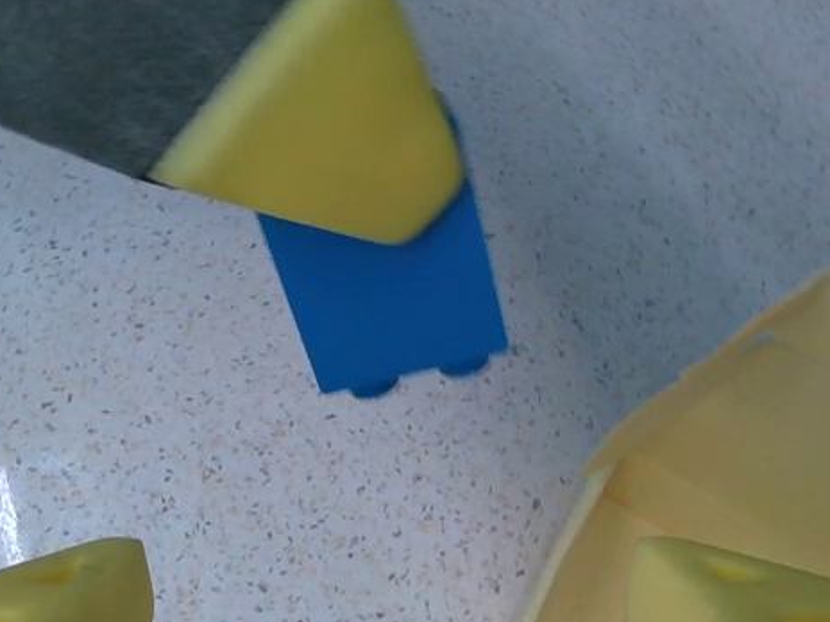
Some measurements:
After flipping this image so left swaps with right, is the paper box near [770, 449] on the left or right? left
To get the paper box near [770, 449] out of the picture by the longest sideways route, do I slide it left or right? left
